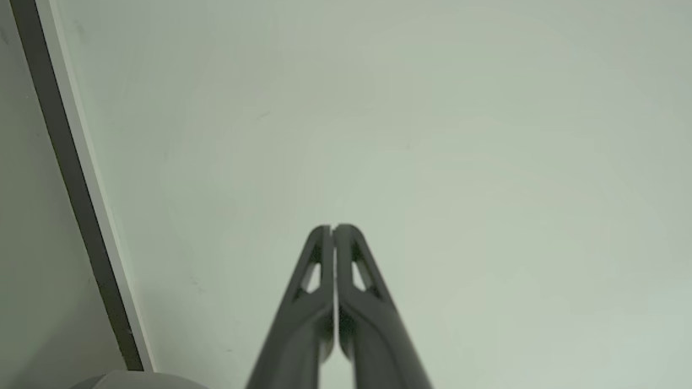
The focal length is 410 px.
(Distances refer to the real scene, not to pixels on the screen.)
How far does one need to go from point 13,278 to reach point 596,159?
959 millimetres

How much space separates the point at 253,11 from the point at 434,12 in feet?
0.851

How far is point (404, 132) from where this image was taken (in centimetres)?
67.8

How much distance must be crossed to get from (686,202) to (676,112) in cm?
17.9

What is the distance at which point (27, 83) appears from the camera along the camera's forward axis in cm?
61.8

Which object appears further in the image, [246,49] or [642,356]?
[642,356]

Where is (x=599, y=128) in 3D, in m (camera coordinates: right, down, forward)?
(0.409, -0.106, 0.677)

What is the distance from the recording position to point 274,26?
1.976 feet

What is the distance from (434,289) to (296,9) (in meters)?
0.566

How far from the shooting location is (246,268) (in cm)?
79.8

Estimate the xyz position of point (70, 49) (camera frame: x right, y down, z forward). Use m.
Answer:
(-0.424, -0.225, 0.608)

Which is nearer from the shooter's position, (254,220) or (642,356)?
(254,220)

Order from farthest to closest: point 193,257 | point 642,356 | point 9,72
point 642,356, point 193,257, point 9,72

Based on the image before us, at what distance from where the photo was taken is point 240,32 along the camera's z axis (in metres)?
0.605

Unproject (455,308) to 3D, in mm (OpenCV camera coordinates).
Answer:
(224, 234, 845)

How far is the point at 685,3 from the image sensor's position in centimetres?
59.3

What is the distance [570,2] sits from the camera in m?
0.593

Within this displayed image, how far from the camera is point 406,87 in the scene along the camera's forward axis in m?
0.645

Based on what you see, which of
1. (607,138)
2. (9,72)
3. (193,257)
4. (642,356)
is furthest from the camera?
(642,356)

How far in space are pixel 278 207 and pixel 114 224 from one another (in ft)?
1.043

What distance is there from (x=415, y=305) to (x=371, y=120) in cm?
39.8

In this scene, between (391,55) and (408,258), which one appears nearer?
(391,55)

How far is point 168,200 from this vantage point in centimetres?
72.9
